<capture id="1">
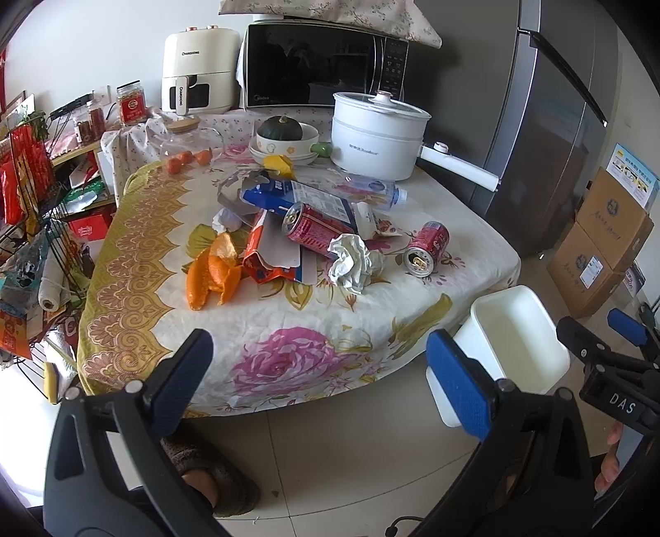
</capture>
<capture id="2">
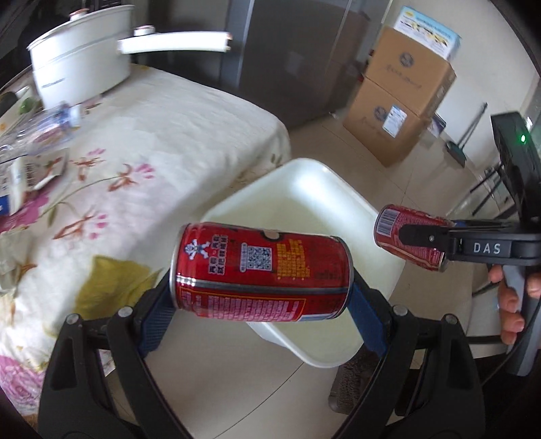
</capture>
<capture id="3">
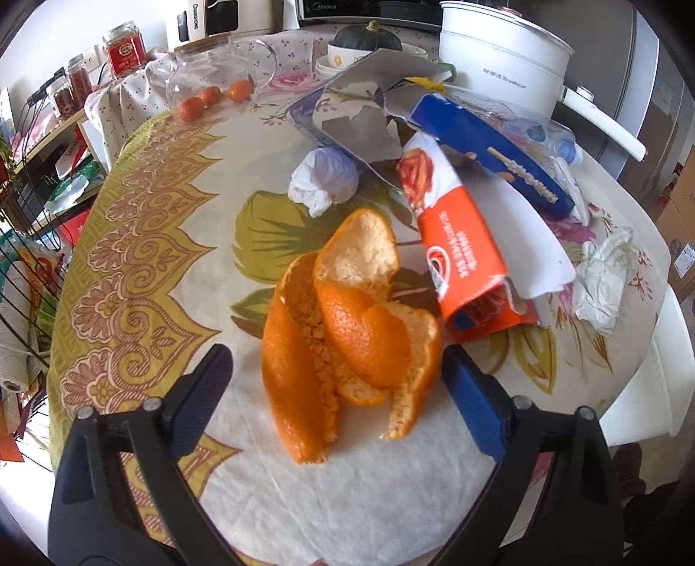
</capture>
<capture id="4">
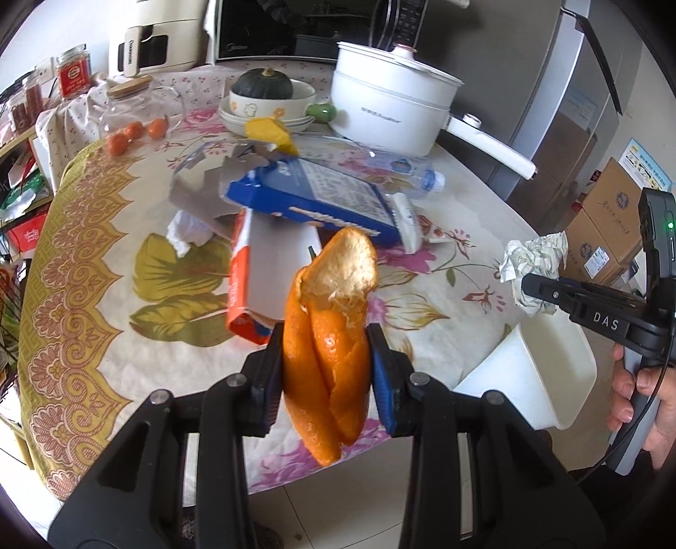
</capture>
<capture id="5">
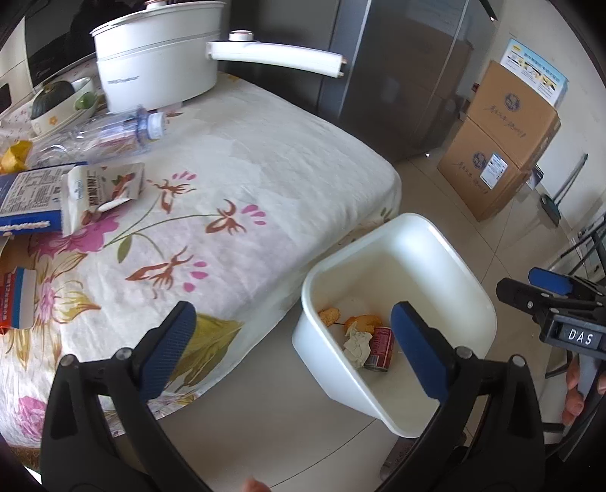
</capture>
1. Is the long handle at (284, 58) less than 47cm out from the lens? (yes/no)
yes
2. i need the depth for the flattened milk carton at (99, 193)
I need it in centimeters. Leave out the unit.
15.7
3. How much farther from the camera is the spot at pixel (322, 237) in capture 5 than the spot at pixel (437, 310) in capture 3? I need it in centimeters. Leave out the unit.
5.8
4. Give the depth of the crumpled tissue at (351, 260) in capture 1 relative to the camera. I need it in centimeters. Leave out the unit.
29.9
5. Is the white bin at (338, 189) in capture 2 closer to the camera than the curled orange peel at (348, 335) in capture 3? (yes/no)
no
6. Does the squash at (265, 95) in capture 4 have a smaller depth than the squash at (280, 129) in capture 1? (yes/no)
yes
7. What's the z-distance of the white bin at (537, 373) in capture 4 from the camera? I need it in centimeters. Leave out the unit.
24.9
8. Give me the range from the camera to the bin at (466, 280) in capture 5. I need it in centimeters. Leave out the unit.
25.3
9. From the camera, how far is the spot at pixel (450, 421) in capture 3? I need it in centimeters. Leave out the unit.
9.8
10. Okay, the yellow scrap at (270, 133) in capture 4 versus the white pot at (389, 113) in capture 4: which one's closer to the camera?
yellow scrap
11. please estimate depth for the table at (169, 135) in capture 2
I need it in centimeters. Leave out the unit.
21.1
